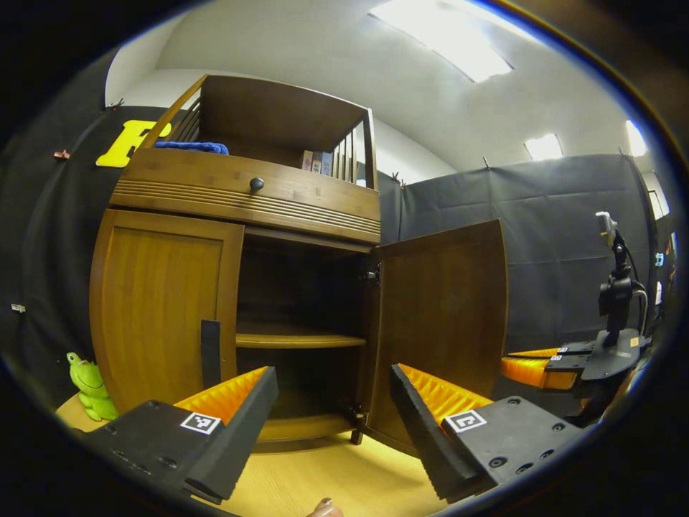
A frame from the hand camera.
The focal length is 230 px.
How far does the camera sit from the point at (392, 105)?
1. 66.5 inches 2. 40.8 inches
1
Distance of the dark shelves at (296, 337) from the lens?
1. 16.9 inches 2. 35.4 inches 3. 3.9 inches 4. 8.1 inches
1
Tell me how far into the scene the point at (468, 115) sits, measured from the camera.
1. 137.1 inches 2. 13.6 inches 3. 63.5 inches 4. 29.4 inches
3
